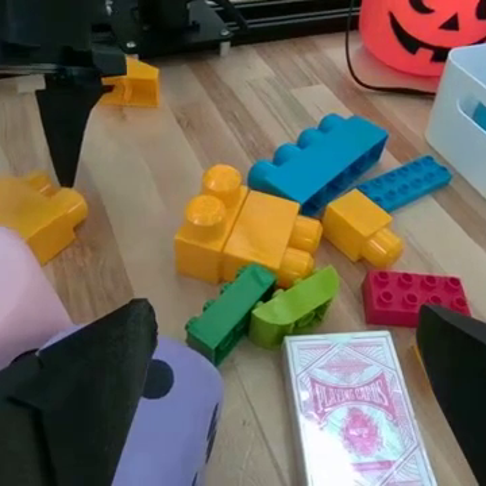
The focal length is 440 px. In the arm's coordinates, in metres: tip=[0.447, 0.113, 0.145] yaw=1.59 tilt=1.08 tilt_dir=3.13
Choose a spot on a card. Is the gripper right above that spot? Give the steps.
Card: pixel (355, 423)
Going straight down, the gripper lands at: (250, 480)
Offset right in the picture ≈ 0.055 m
Offset up in the picture ≈ 0.025 m
Picture right, in the arm's axes = (cos(yaw), sin(yaw)) = (cos(1.59), sin(1.59)) = (-0.019, 1.000)
Picture up, in the arm's axes = (-sin(yaw), cos(yaw)) = (-1.000, -0.019)
Move = offset right * picture right + offset up * picture up = 0.055 * (-0.019, 1.000) + 0.025 * (-1.000, -0.019) = (-0.026, 0.055) m
Target = tip + move = (0.447, 0.113) + (-0.026, 0.055) = (0.421, 0.168) m
Distance to move = sqrt((-0.026)^2 + 0.055^2) = 0.061 m
Lined up (within 0.02 m)? 0.061 >= 0.02, so no
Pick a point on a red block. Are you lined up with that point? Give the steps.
Red block: pixel (397, 290)
Going straight down, the gripper lands at: (250, 480)
Offset right in the picture ≈ 0.097 m
Offset up in the picture ≈ 0.111 m
Picture right, in the arm's axes = (cos(yaw), sin(yaw)) = (cos(1.59), sin(1.59)) = (-0.019, 1.000)
Picture up, in the arm's axes = (-sin(yaw), cos(yaw)) = (-1.000, -0.019)
Move = offset right * picture right + offset up * picture up = 0.097 * (-0.019, 1.000) + 0.111 * (-1.000, -0.019) = (-0.113, 0.095) m
Target = tip + move = (0.447, 0.113) + (-0.113, 0.095) = (0.334, 0.208) m
Distance to move = sqrt((-0.113)^2 + 0.095^2) = 0.148 m
Lined up (within 0.02 m)? 0.148 >= 0.02, so no
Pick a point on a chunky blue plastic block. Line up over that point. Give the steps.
Chunky blue plastic block: pixel (316, 168)
Going straight down, the gripper lands at: (250, 480)
Offset right in the picture ≈ 0.051 m
Offset up in the picture ≈ 0.215 m
Picture right, in the arm's axes = (cos(yaw), sin(yaw)) = (cos(1.59), sin(1.59)) = (-0.019, 1.000)
Picture up, in the arm's axes = (-sin(yaw), cos(yaw)) = (-1.000, -0.019)
Move = offset right * picture right + offset up * picture up = 0.051 * (-0.019, 1.000) + 0.215 * (-1.000, -0.019) = (-0.216, 0.047) m
Target = tip + move = (0.447, 0.113) + (-0.216, 0.047) = (0.231, 0.160) m
Distance to move = sqrt((-0.216)^2 + 0.047^2) = 0.221 m
Lined up before the move (within 0.02 m)? 0.221 >= 0.02, so no
